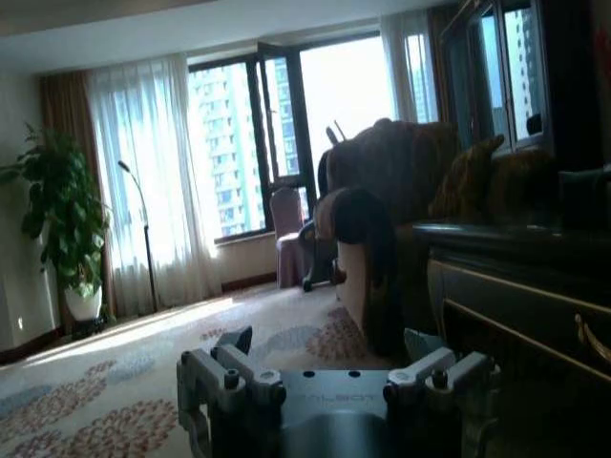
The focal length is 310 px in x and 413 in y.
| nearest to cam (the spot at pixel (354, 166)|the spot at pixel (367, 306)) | the spot at pixel (367, 306) |
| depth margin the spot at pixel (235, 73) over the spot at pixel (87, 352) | 150 cm |
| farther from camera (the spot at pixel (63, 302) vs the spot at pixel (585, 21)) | the spot at pixel (63, 302) |
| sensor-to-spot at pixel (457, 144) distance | 215 cm |
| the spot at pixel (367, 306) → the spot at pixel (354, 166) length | 81 cm |
